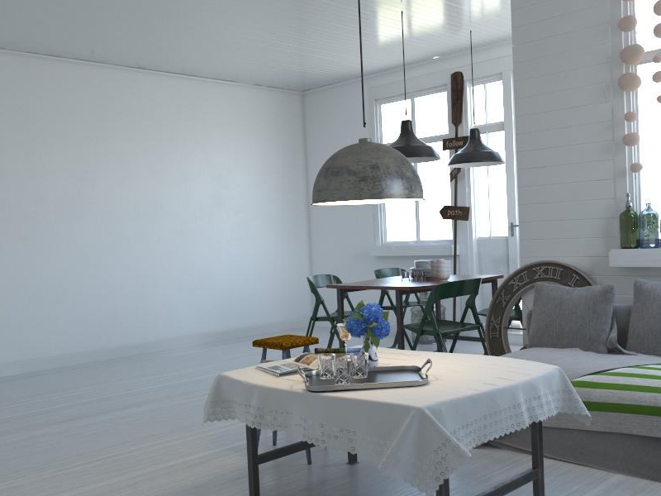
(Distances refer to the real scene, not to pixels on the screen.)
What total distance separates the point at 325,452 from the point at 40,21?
17.3 ft

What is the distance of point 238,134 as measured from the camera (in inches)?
419

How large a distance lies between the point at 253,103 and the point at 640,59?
6.56m

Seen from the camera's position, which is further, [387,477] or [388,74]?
[388,74]

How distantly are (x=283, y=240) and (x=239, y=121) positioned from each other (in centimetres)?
191

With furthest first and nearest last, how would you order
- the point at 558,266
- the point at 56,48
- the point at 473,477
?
the point at 56,48 → the point at 558,266 → the point at 473,477

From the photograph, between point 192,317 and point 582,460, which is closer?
point 582,460

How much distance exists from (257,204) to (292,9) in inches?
158

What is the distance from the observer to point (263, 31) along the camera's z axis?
8050 mm

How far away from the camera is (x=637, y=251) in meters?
5.27

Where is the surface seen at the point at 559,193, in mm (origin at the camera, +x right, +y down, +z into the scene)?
(1854, -444, 5874)

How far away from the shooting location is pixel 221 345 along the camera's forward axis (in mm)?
9838

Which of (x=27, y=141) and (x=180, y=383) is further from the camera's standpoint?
(x=27, y=141)

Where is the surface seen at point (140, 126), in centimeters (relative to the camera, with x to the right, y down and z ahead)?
(-245, -156, 958)

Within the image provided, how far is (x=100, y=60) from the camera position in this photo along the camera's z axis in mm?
9092

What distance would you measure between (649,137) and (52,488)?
472cm

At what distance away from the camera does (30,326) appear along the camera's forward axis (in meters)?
8.55

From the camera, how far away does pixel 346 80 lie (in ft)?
35.4

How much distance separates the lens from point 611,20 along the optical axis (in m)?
5.49

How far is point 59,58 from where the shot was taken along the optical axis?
8.83 m

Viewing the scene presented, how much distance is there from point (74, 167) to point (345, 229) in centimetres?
394

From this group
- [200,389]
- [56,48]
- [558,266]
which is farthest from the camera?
[56,48]

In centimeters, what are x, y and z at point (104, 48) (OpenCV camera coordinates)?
(-259, -229, 853)
